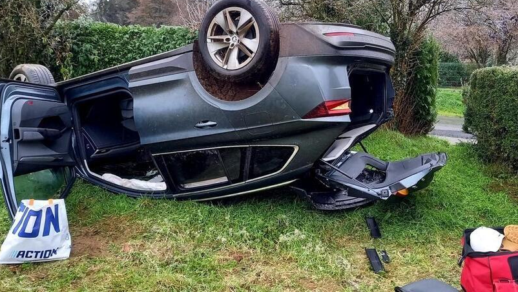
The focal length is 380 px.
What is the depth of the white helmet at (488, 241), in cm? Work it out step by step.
Opposite edges: (469, 237), (504, 237)
True size ≈ 22.8 cm
Apparent size = 504 − 469 = 35 px
Distance = focal length × true size / apparent size = 380 × 22.8 / 35 = 247.5 cm
